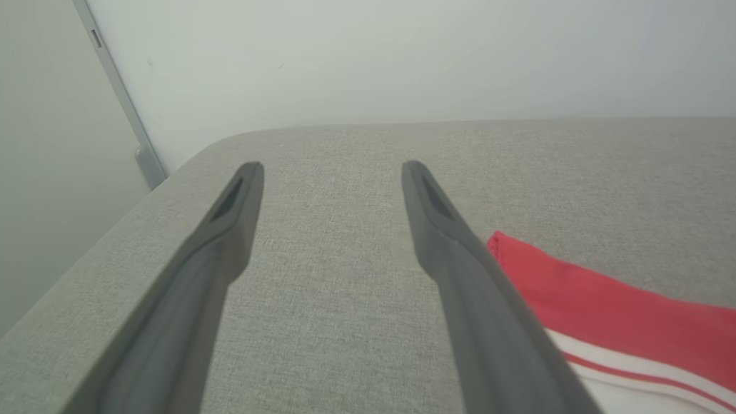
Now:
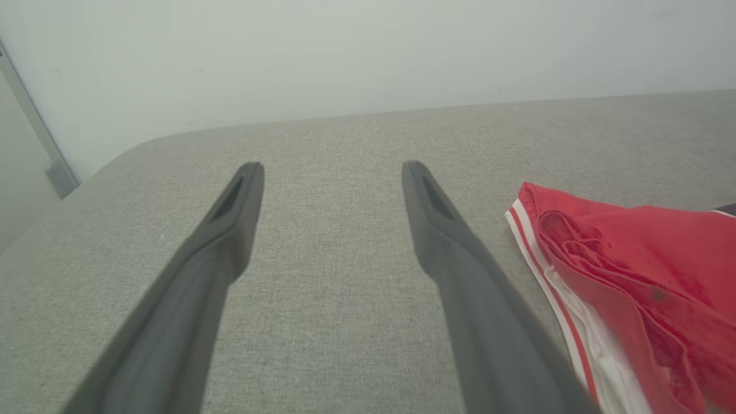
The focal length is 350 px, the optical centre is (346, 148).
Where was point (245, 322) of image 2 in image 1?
[336, 371]
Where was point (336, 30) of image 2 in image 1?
[425, 26]
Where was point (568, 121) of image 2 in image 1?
[722, 147]
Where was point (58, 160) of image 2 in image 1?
[148, 148]
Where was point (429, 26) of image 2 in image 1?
[534, 22]
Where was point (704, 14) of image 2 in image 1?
out of view
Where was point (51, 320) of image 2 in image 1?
hidden
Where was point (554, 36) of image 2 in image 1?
[689, 36]
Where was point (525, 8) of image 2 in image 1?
[655, 2]
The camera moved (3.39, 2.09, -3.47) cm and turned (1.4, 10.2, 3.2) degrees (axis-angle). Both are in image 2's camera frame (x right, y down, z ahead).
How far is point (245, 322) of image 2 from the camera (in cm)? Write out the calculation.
Match in image 1: (336, 371)
Lens distortion: small
Without the rotation = (336, 371) rotated by (-1.4, -10.2, -3.2) degrees = (285, 389)
Disparity in y = 389 - 322 = 67 px
Pixels from centre = 389 - 148 = 241 px
Depth = (focal length * move down - pixels from centre * move ahead) / disparity = (350 * 2.09 - 241 * (-3.47)) / 67 = (731.5 - (-836.27)) / 67 = 1567.77 / 67 = 23.4 cm
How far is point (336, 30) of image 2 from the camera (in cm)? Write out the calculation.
Match in image 1: (425, 26)
Lens distortion: small
Without the rotation = (425, 26) rotated by (-1.4, -10.2, -3.2) degrees = (355, 36)
Disparity in x = 355 - 336 = 19 px
Pixels from centre = 355 - 346 = 9 px
Depth = (focal length * move right - pixels from centre * move ahead) / disparity = (350 * 3.39 - 9 * (-3.47)) / 19 = (1186.5 - (-31.23)) / 19 = 1217.73 / 19 = 64.1 cm
